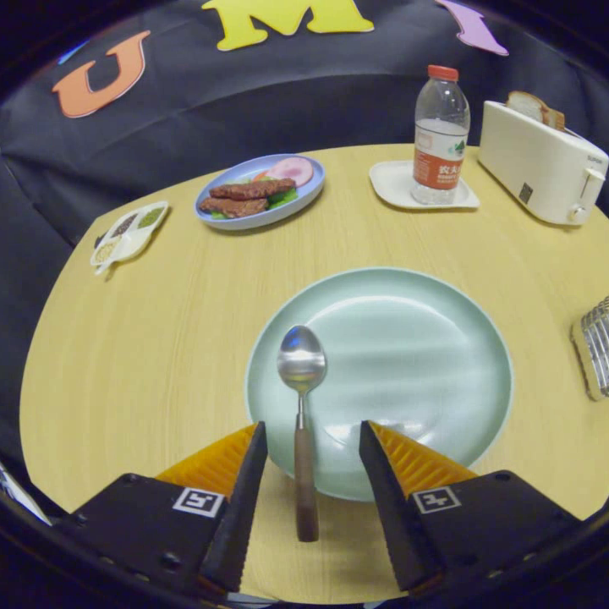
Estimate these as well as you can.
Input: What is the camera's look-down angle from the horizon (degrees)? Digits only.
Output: 57
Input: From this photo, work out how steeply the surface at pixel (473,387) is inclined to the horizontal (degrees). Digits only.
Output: 11
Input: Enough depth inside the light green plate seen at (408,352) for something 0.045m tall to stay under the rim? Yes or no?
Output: no
